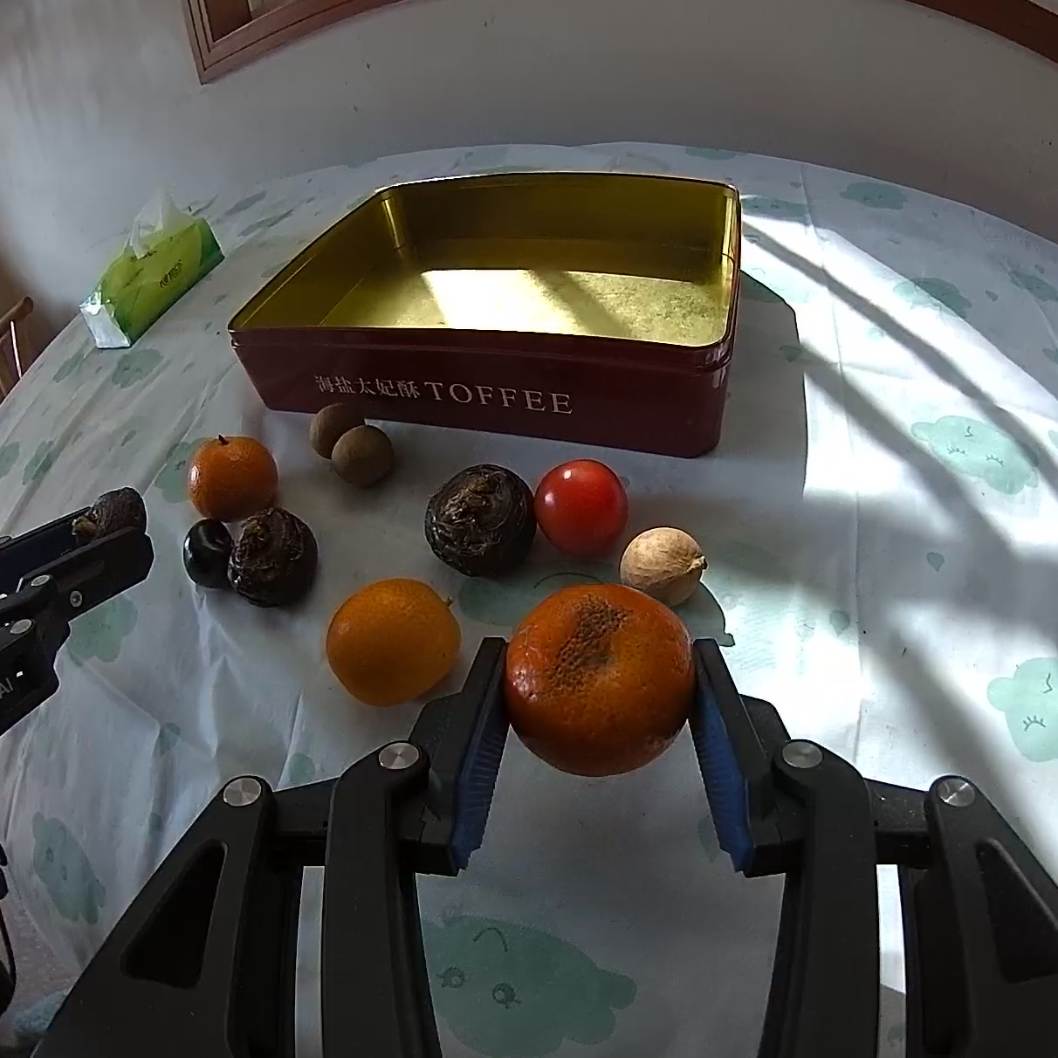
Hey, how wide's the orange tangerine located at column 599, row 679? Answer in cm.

3.7 cm

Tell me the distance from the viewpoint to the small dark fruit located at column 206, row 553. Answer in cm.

16.8 cm

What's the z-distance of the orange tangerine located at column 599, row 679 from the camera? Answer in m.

0.096 m

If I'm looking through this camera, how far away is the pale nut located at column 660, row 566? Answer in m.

0.155 m

